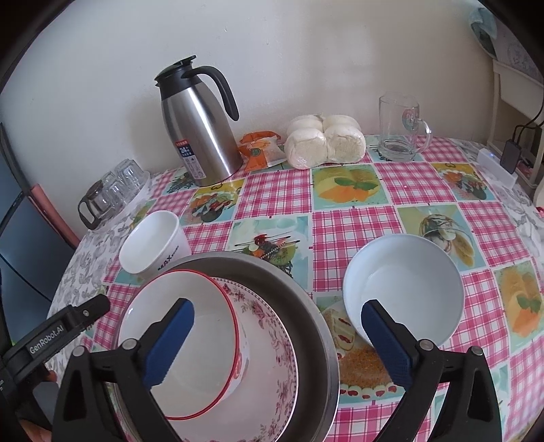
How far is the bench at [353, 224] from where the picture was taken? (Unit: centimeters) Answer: Roughly 26.6cm from the viewpoint.
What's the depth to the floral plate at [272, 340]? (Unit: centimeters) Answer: Around 15.9cm.
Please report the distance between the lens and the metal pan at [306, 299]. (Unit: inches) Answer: Roughly 6.1in.
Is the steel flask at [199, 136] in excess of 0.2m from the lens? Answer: Yes
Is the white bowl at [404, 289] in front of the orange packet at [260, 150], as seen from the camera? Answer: Yes
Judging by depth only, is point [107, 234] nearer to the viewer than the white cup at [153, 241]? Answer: No
